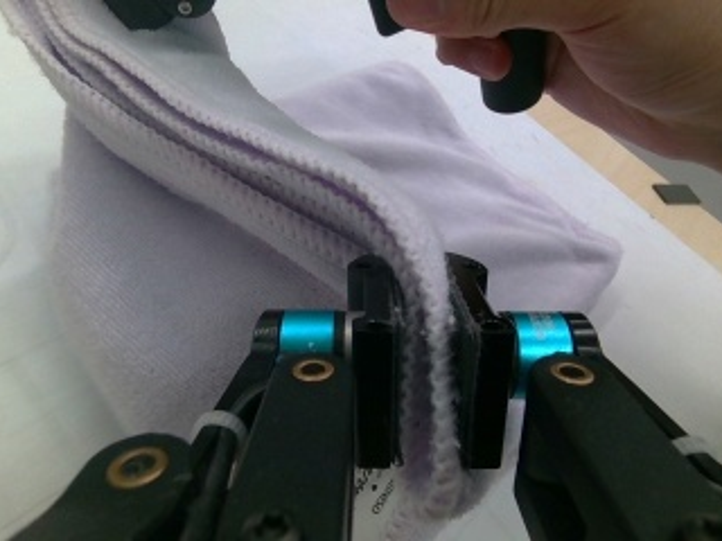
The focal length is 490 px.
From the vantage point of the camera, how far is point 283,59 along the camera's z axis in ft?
1.032

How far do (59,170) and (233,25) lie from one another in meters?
0.171

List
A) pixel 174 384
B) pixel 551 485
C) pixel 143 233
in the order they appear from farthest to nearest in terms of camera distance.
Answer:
pixel 143 233 > pixel 174 384 > pixel 551 485

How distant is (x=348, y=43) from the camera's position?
35.1 centimetres

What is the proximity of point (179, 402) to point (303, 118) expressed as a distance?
0.570ft

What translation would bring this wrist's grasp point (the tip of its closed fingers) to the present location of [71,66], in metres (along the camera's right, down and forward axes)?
(-0.087, -0.061, 0.016)

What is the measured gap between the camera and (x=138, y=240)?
19.0 centimetres

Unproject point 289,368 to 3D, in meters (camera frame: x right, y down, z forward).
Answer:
(-0.010, 0.014, 0.071)

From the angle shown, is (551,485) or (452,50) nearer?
(551,485)

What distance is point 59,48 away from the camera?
0.419ft

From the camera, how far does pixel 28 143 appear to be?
217mm

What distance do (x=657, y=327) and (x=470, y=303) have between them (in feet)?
0.787

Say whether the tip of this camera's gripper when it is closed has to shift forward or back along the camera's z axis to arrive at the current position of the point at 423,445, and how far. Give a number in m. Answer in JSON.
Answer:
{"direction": "back", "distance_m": 0.025}

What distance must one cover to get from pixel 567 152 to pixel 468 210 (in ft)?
0.492

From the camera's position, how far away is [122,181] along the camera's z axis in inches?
7.76

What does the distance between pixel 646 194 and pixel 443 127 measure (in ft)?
0.650

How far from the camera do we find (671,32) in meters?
0.113

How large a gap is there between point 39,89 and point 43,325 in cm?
13.3

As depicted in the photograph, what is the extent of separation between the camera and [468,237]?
24.7 cm

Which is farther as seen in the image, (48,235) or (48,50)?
(48,235)

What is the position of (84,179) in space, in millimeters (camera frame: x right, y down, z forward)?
(-110, -36, 195)

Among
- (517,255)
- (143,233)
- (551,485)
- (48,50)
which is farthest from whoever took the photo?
(517,255)

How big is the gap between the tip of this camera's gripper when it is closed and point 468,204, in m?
0.160

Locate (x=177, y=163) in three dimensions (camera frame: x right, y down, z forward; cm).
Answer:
(-4.7, -2.7, 12.6)

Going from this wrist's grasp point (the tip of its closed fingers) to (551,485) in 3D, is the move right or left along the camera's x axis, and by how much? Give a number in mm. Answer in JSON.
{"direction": "right", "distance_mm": 17}

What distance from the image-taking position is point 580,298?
0.845 ft

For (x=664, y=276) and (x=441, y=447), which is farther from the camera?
(x=664, y=276)
